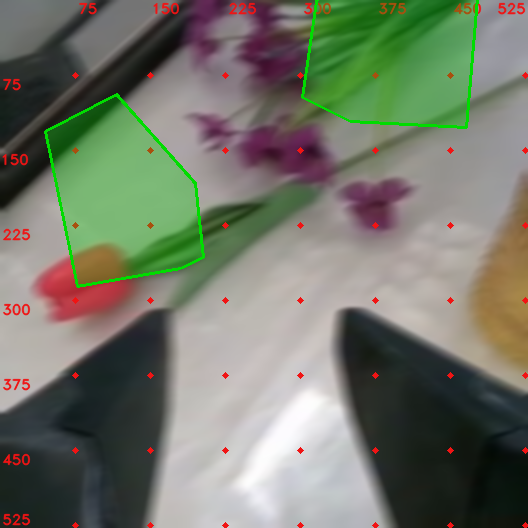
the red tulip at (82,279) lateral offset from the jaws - 7.4 cm to the left
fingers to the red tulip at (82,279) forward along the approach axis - 14.5 cm
